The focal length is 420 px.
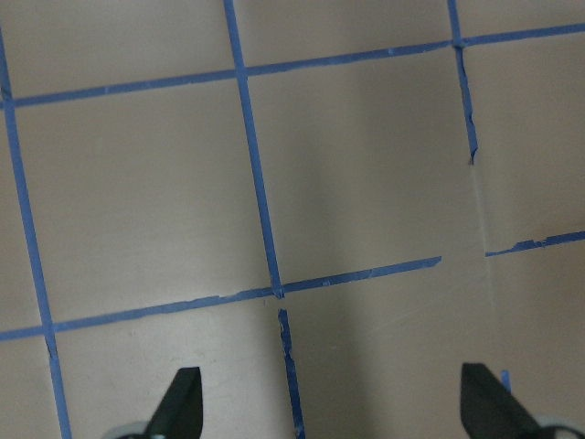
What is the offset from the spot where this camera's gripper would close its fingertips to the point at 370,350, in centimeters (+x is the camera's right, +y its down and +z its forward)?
(7.2, 8.6, 31.1)

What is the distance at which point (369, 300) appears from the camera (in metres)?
0.471

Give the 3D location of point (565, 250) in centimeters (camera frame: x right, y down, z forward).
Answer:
(31.5, 3.4, 49.3)

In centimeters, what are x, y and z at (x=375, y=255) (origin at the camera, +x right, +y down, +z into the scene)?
(8.9, 3.8, 47.1)

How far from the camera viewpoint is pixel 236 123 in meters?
0.454

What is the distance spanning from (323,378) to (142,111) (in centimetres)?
34.7

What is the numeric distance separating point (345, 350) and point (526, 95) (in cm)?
35.7

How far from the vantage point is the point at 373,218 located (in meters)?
0.470

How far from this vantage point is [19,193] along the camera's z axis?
0.435 m

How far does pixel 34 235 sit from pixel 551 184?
1.875 ft

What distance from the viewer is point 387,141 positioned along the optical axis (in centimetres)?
47.1

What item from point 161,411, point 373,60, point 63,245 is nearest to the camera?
point 161,411

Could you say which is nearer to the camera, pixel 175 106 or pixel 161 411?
pixel 161 411

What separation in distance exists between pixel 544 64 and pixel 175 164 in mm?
434

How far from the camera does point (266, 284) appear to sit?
1.508ft

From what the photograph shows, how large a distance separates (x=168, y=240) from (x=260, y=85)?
0.630 feet

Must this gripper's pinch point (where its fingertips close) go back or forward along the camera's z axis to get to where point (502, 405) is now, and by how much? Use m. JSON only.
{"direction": "back", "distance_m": 0.044}

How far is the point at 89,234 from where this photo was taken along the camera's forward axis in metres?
0.441

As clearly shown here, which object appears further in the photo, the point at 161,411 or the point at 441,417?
the point at 441,417

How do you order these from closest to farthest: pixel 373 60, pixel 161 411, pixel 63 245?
1. pixel 161 411
2. pixel 63 245
3. pixel 373 60

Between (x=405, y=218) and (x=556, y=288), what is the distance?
19.9 centimetres

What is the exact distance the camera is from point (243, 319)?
1.501 ft

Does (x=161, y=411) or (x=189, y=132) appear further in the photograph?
(x=189, y=132)

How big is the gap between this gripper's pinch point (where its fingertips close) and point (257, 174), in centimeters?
32.0

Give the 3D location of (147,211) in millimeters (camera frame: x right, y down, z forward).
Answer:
(-155, -10, 447)

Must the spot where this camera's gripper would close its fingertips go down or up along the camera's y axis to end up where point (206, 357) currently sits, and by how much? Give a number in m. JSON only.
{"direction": "down", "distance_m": 0.088}

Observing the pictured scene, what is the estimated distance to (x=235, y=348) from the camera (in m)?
0.457
